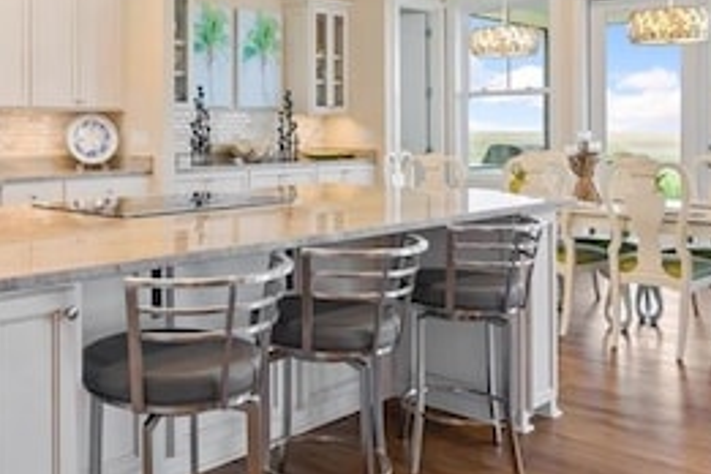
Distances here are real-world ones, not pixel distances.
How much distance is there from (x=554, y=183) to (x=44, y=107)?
129 inches

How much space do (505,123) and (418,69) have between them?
3.13ft

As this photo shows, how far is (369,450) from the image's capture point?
2.42 m

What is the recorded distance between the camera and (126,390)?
1.93 m

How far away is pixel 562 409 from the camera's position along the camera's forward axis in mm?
3895

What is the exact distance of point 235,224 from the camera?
2574mm

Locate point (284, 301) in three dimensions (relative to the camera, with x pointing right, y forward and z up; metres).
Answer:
(-0.24, 2.73, -0.20)

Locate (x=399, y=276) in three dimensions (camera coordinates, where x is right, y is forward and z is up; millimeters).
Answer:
(105, 2472, -105)

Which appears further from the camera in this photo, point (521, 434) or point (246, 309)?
point (521, 434)

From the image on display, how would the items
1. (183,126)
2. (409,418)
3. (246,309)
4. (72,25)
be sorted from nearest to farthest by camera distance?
(246,309) < (409,418) < (72,25) < (183,126)

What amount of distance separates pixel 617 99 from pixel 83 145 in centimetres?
458

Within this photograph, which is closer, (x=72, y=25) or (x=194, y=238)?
(x=194, y=238)

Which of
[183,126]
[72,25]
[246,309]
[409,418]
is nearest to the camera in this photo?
[246,309]

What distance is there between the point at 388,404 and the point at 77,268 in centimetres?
226

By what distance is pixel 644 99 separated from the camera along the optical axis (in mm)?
7550

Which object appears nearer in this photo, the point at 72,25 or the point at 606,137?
the point at 72,25

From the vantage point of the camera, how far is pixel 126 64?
574cm

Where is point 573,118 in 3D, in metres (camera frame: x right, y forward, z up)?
(1.81, 7.76, 1.06)

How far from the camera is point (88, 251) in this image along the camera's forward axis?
76.1 inches

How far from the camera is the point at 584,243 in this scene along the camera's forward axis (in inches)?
216

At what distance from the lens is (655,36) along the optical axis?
17.5 ft

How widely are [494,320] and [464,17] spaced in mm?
5791

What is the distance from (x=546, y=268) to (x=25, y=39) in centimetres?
350
